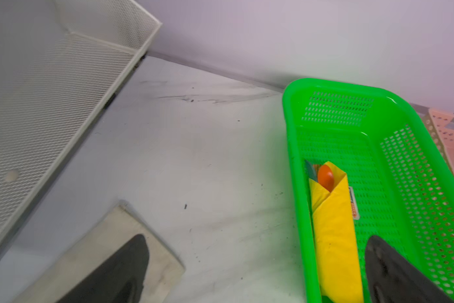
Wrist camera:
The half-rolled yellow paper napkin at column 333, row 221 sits 0.283 m from the gripper's fingertips.
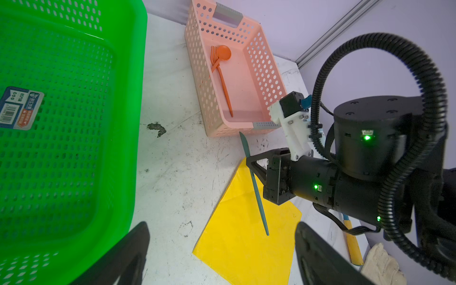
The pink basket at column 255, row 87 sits 0.430 m from the gripper's fingertips.
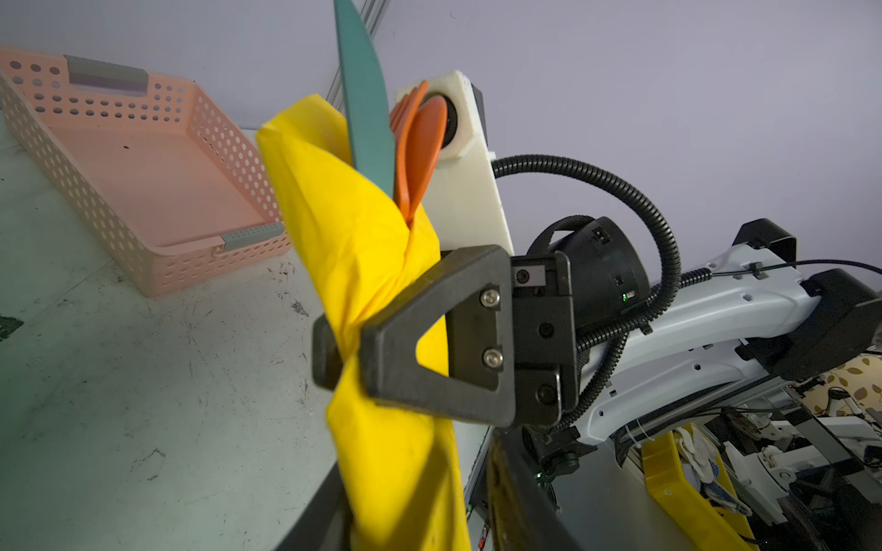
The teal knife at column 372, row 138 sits 0.086 m from the gripper's fingertips.
